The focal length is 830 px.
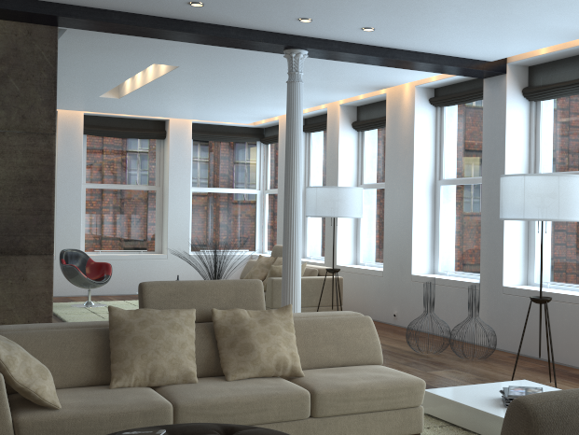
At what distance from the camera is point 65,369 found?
4670 millimetres

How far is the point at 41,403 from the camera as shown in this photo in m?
4.15

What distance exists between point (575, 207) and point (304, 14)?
2670 millimetres

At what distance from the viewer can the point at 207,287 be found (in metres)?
5.20

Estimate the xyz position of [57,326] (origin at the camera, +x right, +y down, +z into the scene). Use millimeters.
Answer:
(-1329, 625, 4902)

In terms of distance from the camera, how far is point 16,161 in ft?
22.9

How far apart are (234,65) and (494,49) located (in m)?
2.90

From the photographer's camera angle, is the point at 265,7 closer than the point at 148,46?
Yes

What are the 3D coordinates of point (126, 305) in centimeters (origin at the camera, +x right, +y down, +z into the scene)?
(-237, 129, 1234)

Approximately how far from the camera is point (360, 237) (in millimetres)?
12014

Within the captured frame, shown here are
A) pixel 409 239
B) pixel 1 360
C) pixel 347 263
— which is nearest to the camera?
pixel 1 360

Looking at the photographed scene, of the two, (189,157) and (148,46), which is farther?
(189,157)

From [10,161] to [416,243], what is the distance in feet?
16.5

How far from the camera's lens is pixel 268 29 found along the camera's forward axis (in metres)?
7.32

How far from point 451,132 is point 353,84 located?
1.34 metres

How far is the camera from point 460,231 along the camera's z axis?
32.0 feet

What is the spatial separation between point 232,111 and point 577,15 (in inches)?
292

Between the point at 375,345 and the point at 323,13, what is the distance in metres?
2.79

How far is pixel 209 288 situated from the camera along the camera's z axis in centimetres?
520

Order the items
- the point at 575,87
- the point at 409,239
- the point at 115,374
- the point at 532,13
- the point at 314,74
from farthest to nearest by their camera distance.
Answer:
the point at 409,239 → the point at 314,74 → the point at 575,87 → the point at 532,13 → the point at 115,374

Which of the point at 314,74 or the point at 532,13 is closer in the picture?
the point at 532,13

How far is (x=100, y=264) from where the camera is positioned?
12634 millimetres

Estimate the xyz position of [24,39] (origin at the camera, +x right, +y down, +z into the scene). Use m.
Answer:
(-2.16, -1.46, 7.00)
